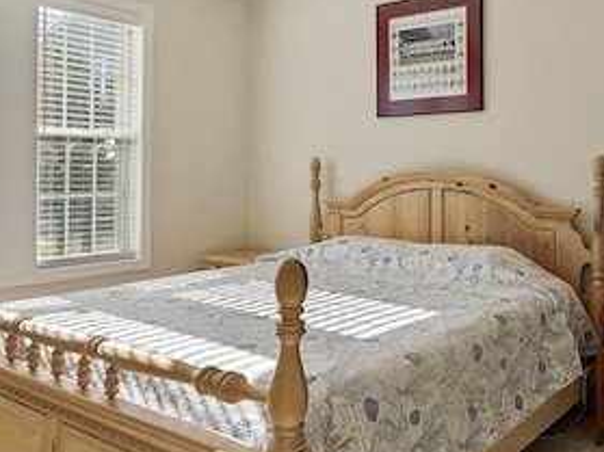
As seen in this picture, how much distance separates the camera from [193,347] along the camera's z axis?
6.64 ft

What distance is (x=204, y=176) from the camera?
456 cm

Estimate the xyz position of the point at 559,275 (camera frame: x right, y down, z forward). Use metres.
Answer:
(1.31, 0.26, 2.89)

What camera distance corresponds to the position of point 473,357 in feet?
6.59

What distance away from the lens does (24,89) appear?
12.3 ft

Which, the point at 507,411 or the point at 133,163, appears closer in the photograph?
the point at 507,411

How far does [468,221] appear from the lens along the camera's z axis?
3285mm

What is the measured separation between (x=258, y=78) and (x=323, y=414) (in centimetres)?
351

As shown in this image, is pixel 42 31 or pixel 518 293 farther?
pixel 42 31

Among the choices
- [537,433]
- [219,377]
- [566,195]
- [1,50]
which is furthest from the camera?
[1,50]

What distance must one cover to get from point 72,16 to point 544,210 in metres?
3.00

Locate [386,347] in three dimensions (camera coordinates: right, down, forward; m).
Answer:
(0.27, 0.37, 1.85)

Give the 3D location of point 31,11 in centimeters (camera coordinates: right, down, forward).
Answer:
(-144, -121, 371)

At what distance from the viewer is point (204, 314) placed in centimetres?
245

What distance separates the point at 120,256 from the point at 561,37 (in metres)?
3.03

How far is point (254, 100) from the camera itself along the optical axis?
471 centimetres

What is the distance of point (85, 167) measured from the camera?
13.4 feet

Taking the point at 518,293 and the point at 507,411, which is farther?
the point at 518,293

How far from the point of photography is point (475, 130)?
332 centimetres

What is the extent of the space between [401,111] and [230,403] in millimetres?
2537

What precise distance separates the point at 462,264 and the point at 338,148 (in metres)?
1.52

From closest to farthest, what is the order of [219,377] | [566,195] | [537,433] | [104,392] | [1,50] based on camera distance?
[219,377] < [104,392] < [537,433] < [566,195] < [1,50]

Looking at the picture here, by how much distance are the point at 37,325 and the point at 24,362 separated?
24cm
